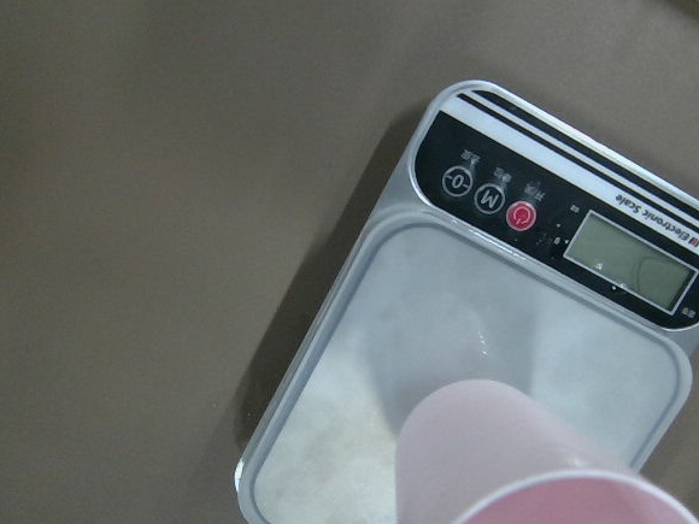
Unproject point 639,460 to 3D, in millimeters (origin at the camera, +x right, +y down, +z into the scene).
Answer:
(118, 81, 225)

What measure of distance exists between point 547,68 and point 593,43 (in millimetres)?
21

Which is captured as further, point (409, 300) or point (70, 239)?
point (70, 239)

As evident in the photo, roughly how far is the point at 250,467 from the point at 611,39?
0.742ft

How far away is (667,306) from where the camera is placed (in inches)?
8.98

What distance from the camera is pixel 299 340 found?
0.251 meters

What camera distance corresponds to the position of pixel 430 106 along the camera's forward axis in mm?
210

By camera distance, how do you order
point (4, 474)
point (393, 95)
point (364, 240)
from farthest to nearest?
point (4, 474)
point (393, 95)
point (364, 240)

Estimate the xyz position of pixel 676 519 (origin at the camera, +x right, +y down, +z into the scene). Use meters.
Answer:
(0.113, 0.089, 0.190)

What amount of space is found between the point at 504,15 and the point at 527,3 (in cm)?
1.0

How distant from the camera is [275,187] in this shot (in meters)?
0.237

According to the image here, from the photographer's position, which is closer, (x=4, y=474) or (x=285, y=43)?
(x=285, y=43)

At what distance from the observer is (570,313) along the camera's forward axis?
0.693 feet

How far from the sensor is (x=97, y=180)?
0.774 feet

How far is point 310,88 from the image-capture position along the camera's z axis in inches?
8.99

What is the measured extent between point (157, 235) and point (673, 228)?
21.3 cm

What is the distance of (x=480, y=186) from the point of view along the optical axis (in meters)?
0.216

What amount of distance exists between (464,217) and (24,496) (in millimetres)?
240

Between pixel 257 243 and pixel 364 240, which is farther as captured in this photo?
pixel 257 243

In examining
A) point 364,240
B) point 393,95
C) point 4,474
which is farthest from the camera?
point 4,474

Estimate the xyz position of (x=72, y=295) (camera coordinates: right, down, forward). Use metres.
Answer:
(-0.120, 0.015, 0.246)

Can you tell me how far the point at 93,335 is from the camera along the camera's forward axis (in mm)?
250

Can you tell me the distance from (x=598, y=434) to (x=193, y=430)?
0.175 m
